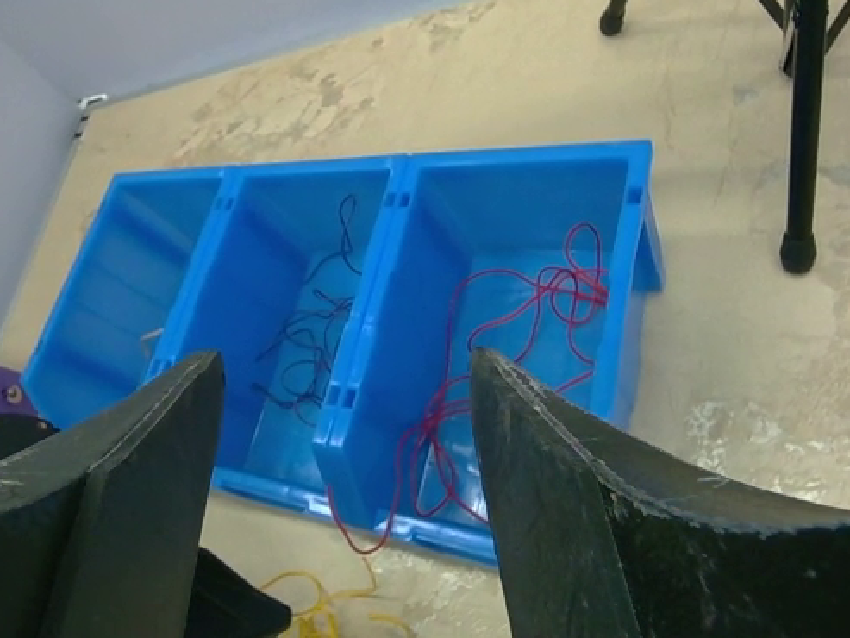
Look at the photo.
end effector tip to the blue bin located at (485, 211) distance (cm)	34.3
the black tripod separation from fingertips (cm)	32.1
